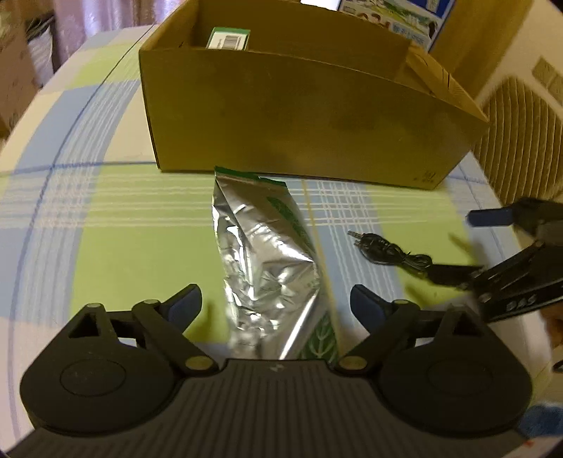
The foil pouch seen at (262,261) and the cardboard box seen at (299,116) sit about 123 mm from each other.
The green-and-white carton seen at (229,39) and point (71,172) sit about 206 mm from each other.
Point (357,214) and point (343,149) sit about 68 mm from each other.
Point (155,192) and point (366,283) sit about 207 mm from each other.
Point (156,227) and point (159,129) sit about 82 mm from each other.
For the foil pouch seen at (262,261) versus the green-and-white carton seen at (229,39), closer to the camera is the foil pouch.
